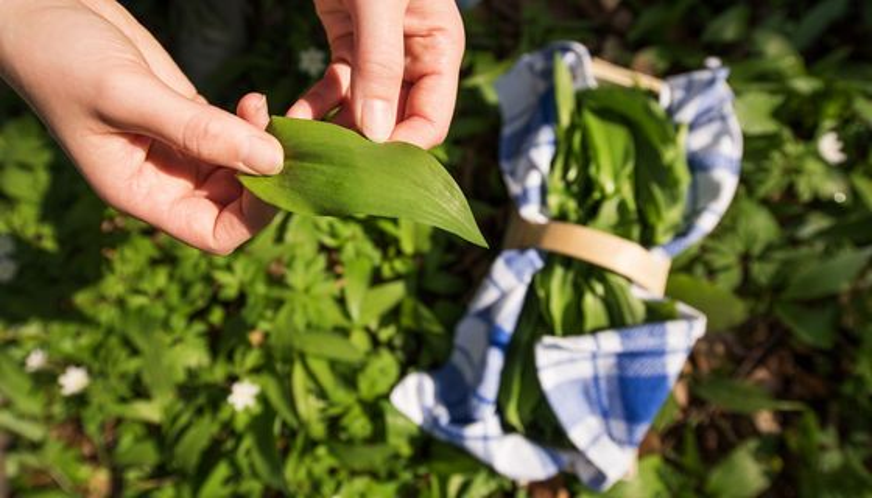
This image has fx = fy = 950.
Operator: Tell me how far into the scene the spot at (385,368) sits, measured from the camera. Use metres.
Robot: 0.709
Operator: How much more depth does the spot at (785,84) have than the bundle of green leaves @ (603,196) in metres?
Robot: 0.101
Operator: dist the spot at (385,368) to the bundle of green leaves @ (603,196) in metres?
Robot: 0.205
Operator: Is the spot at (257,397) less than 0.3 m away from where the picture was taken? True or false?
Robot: false
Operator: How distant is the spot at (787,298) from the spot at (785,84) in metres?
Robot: 0.172
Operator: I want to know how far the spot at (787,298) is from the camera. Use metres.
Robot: 0.745
